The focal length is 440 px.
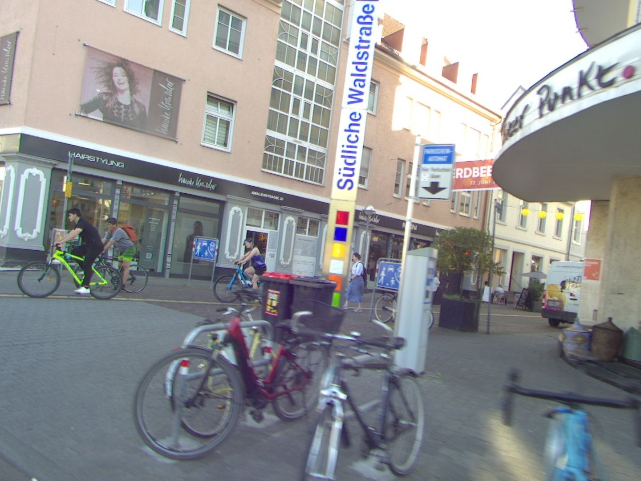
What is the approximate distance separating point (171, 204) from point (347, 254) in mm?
9728

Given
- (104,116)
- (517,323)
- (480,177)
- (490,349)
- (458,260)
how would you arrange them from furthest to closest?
1. (480,177)
2. (517,323)
3. (104,116)
4. (458,260)
5. (490,349)

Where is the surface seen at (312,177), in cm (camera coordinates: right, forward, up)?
(-37, 2090, 287)

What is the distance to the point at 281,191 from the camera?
18.3 m

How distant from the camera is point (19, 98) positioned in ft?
44.6

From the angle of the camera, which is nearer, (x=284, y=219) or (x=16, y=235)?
(x=16, y=235)

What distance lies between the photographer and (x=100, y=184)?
51.2ft

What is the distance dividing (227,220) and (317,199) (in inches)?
166

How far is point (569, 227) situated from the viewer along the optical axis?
33.2 metres

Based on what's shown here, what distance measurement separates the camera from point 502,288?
26225 millimetres

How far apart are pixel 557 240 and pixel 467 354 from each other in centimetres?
2878

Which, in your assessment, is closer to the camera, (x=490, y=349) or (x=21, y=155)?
(x=490, y=349)

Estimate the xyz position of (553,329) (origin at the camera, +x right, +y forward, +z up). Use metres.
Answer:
(8.18, 14.94, -3.01)

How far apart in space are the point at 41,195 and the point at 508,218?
25.2 m

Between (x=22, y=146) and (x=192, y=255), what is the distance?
19.7 feet

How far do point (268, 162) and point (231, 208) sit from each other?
8.28 ft

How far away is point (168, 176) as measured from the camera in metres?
15.6

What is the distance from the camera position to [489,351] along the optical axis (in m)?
8.54

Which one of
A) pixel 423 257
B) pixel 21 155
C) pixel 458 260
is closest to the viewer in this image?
pixel 458 260

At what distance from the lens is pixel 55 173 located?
14.1 metres

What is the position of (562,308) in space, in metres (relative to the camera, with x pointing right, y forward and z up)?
(8.99, 15.77, -2.44)

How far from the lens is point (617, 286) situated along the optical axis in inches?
309
